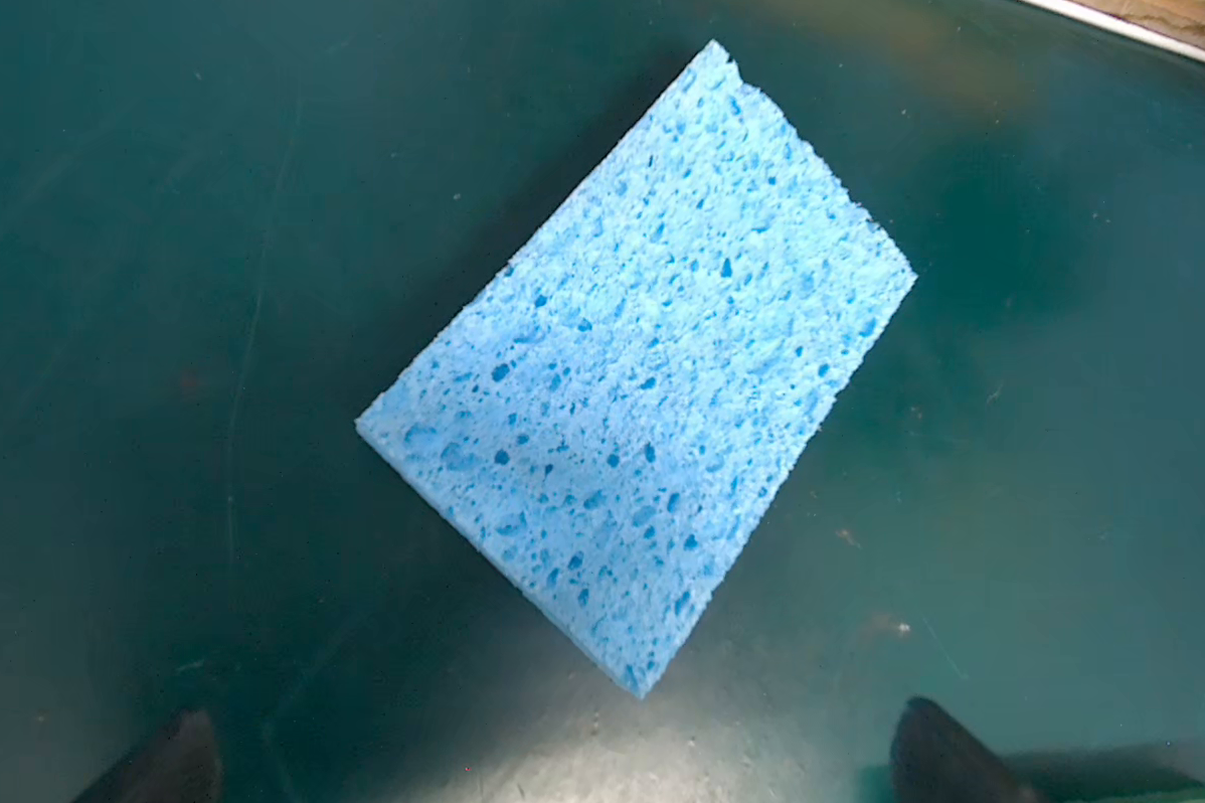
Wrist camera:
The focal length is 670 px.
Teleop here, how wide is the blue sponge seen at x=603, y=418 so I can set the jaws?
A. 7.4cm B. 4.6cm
A

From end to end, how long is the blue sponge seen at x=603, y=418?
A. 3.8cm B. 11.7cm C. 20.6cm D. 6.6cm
B

